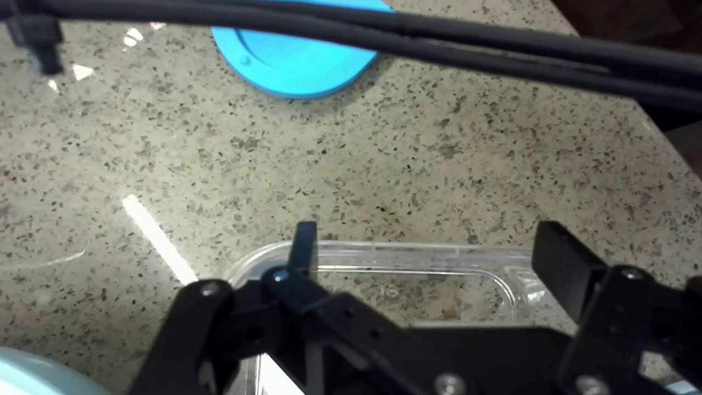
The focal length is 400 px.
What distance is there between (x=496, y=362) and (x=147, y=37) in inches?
10.96

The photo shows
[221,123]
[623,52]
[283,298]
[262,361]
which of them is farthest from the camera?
[221,123]

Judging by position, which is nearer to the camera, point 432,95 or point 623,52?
point 623,52

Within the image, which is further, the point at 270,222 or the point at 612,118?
the point at 612,118

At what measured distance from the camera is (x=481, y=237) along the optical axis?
0.854 feet

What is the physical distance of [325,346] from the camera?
0.092m

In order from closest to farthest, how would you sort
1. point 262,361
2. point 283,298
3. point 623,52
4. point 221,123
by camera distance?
point 623,52 → point 283,298 → point 262,361 → point 221,123

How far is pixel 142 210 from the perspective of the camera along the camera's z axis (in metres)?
0.247

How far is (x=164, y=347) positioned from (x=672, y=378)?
12.13 inches

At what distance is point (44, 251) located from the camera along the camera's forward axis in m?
0.240

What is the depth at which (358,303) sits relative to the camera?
95 mm

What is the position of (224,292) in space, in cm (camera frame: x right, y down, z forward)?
(-3.4, 2.5, 10.6)

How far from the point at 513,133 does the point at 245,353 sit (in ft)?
0.741

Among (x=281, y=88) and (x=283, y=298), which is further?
(x=281, y=88)

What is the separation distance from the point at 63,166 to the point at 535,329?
27.3cm

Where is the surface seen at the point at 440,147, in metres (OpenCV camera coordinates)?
(0.058, -0.033, 0.266)

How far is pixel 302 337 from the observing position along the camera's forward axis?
99 mm

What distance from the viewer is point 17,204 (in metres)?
0.243

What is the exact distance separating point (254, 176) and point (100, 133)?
0.099 meters

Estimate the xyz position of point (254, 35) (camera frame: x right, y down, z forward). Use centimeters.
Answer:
(-6.5, -10.7, 26.4)

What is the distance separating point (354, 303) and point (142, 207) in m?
0.202

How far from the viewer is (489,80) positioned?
27.5 centimetres

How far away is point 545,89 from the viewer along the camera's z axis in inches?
10.87
